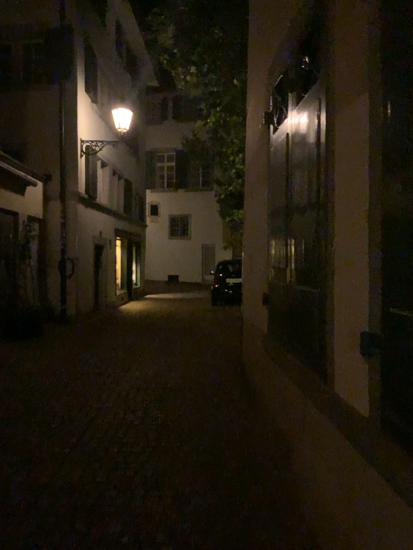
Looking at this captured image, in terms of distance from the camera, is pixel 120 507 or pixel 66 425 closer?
pixel 120 507

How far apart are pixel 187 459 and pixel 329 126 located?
258 centimetres

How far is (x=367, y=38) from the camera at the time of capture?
1823 millimetres

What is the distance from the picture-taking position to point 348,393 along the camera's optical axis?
2.09 m

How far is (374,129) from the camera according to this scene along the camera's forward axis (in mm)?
1755

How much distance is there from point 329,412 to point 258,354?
7.22ft

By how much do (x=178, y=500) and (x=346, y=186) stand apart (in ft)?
7.10

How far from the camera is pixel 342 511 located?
6.81 ft

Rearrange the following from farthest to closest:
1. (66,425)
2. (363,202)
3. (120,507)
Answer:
(66,425)
(120,507)
(363,202)

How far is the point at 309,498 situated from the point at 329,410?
63 centimetres

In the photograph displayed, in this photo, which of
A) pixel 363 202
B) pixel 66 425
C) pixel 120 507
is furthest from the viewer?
pixel 66 425

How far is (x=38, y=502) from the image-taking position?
290cm

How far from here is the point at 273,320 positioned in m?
3.54

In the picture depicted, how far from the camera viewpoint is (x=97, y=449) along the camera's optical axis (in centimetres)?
371

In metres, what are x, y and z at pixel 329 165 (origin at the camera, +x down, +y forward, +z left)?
(-0.52, 2.31, -0.62)

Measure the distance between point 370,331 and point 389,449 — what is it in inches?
17.1

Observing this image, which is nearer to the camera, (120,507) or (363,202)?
(363,202)

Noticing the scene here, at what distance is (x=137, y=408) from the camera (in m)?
4.70

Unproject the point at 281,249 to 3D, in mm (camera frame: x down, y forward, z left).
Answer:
(-142, 3316, -548)

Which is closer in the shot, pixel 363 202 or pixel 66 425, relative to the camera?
pixel 363 202

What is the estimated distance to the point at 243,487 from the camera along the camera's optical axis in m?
3.05

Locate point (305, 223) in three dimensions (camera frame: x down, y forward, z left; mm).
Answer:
(-269, 2723, -590)

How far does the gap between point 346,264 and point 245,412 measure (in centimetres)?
277
